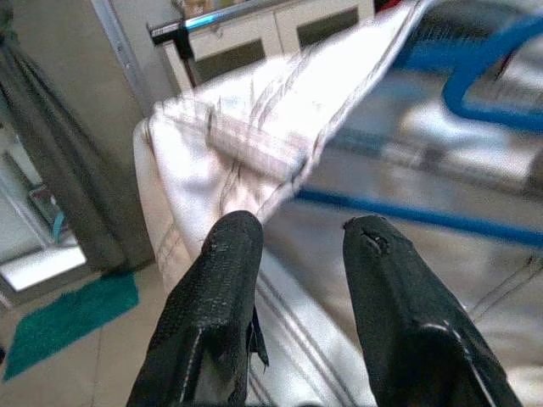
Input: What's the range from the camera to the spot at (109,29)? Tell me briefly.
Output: The camera is 1009 mm from the spot at (109,29).
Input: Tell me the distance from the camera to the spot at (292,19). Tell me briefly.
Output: 979 mm, roughly.
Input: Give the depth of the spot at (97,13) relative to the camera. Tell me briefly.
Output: It's roughly 984 mm from the lens.
